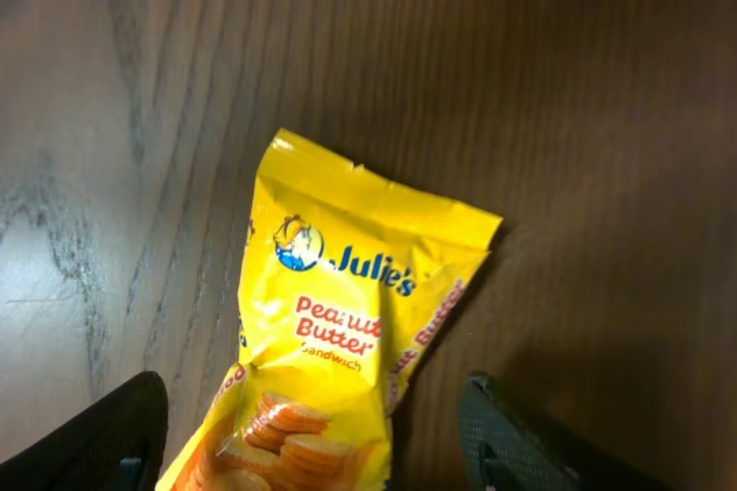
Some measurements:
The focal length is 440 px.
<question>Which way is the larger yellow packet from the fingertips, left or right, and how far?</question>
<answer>15 millimeters right</answer>
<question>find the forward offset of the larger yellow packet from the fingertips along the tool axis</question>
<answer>about 27 millimeters</answer>
